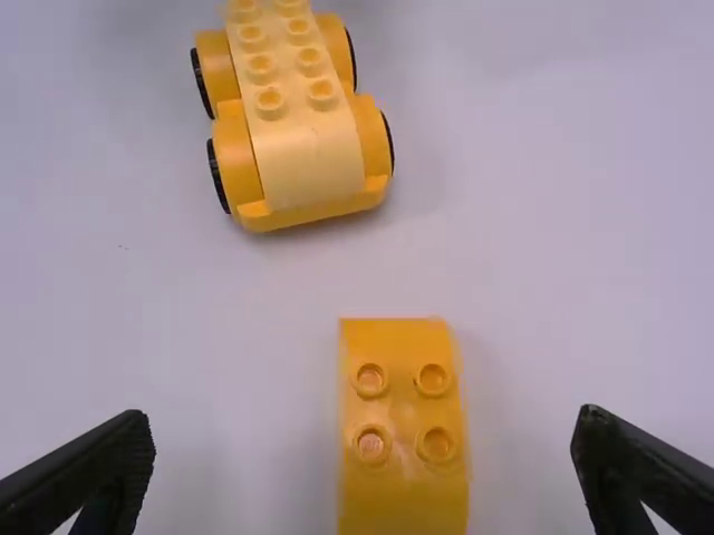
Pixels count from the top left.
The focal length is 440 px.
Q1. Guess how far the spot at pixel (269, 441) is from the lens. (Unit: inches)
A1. about 5.1 in

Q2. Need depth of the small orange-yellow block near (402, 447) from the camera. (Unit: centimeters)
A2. about 10.2 cm

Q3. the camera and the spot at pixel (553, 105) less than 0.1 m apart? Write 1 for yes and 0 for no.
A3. 0

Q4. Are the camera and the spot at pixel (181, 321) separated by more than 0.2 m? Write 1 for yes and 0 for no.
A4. 0

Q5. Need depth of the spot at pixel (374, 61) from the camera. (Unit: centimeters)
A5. about 20.5 cm

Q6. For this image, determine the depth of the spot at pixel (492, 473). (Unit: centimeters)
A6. about 12.7 cm

